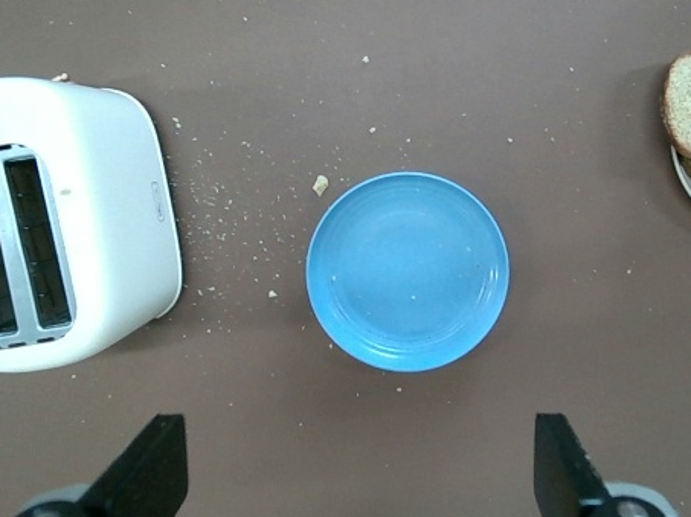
The toaster is positioned to the gripper's left.
The blue plate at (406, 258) is positioned to the gripper's right.
Measured along the approach axis, the fingertips are short of the blue plate by 16.8 inches.
